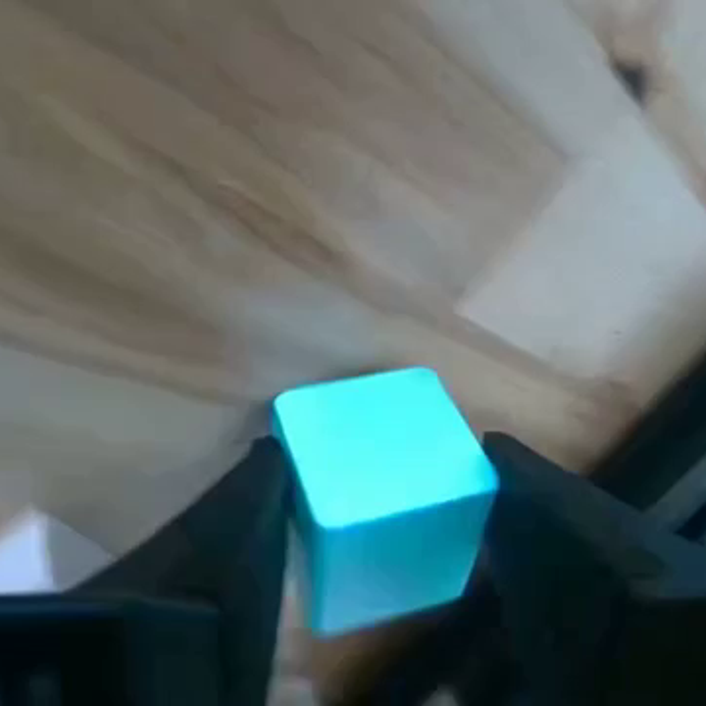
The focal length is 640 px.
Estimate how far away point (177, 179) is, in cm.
8.5
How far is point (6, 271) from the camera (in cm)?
8.3
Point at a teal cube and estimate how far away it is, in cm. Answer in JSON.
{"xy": [381, 487], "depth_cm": 9.1}
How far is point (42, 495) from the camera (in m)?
0.108
